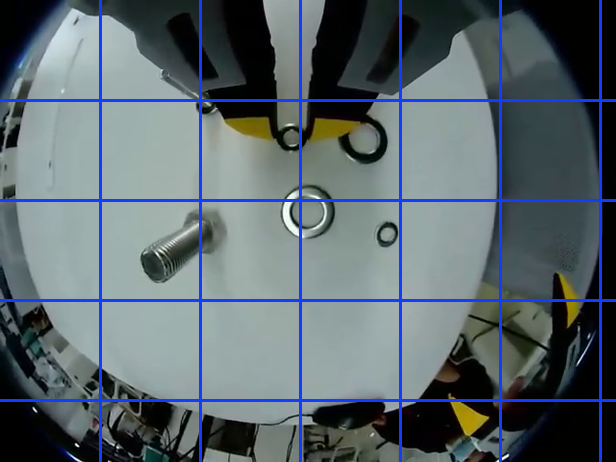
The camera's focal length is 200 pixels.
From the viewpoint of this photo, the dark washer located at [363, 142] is 5 in away.
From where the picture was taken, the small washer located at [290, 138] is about 5 in away.
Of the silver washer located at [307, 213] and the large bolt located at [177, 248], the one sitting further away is the silver washer.
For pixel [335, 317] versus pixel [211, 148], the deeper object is pixel [335, 317].
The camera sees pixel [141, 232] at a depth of 5 in.
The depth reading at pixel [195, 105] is 4 in.
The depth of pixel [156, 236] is 5 in.
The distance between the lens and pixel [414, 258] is 6 in.
